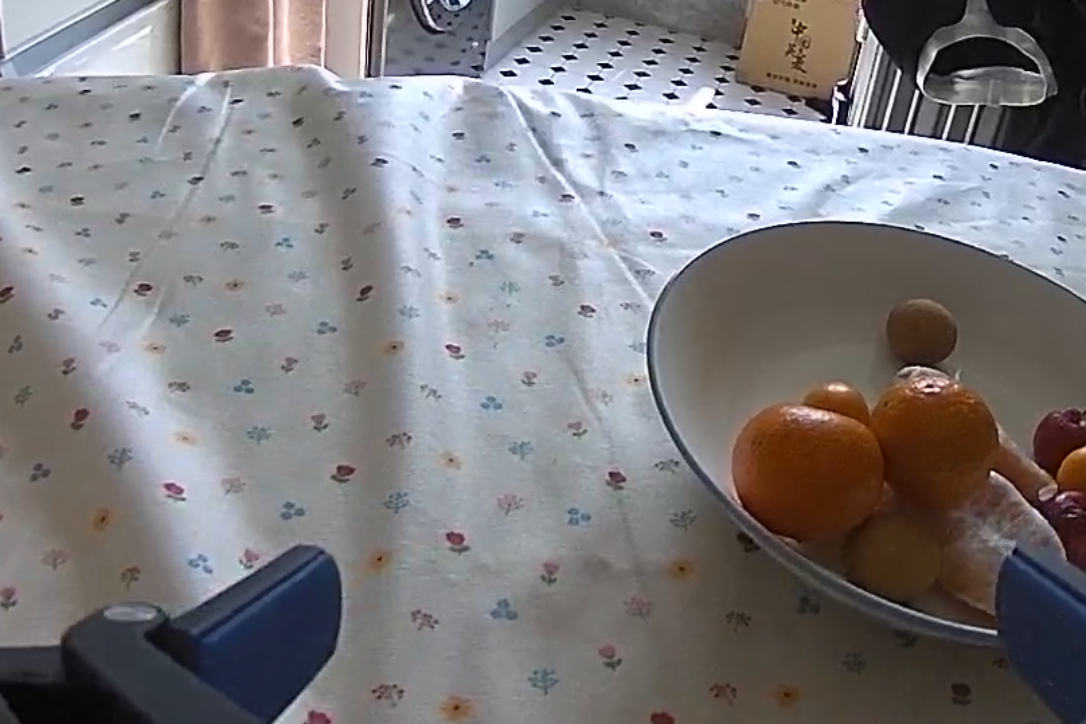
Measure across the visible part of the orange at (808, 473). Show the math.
Real size ≈ 4.2 cm
Endpoints: (733, 473), (883, 473)
Size in pixels = 883 − 733 = 150 px
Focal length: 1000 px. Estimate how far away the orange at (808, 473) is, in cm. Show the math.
Distance = focal length × real size / size in pixels = 1000 × 4.2 / 150 = 28.0 cm
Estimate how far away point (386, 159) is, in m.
0.433
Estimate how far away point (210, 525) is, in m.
0.257
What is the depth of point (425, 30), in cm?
187.1
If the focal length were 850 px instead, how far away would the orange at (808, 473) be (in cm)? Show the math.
Distance = focal length × real size / size in pixels = 850 × 4.2 / 150 = 23.8 cm
